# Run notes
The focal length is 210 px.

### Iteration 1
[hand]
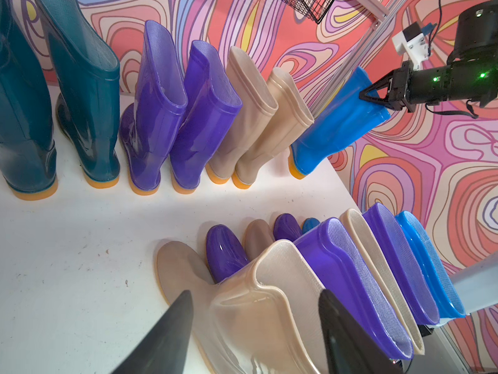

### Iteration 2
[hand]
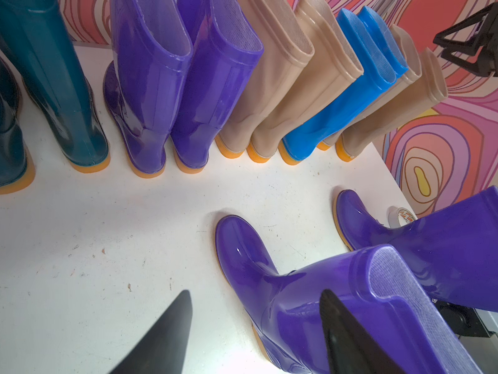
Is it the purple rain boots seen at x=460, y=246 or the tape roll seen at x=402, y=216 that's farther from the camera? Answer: the tape roll
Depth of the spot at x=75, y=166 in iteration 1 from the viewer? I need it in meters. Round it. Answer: 0.43 m
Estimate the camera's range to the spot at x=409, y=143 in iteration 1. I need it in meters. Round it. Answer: 0.68 m
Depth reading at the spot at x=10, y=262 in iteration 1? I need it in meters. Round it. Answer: 0.32 m
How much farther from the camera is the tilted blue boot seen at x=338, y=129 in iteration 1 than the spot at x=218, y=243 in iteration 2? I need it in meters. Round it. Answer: 0.14 m
